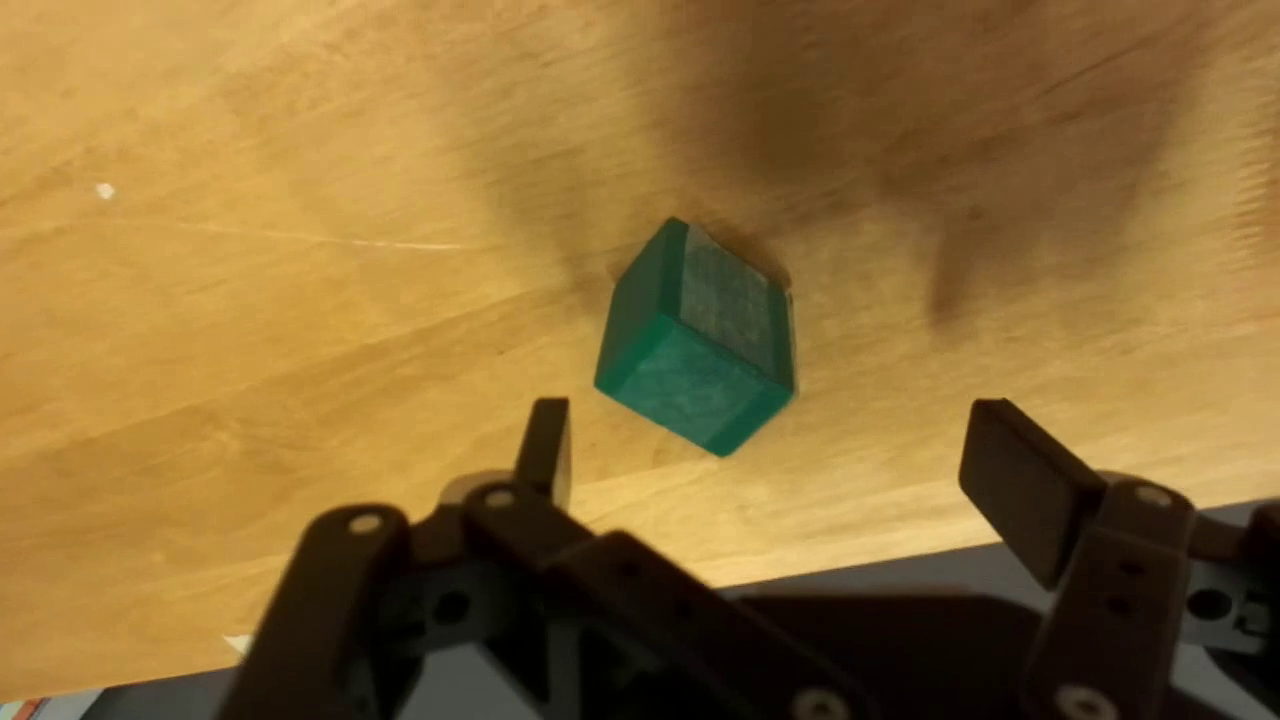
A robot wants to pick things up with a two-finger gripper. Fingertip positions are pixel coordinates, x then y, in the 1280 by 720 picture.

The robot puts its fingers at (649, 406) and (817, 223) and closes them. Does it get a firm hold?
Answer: Yes

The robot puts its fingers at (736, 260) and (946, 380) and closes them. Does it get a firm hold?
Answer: No

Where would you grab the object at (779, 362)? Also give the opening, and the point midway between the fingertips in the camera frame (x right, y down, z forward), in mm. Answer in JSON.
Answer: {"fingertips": [[592, 239], [805, 364]], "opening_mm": 64, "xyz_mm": [15, -15, 181]}

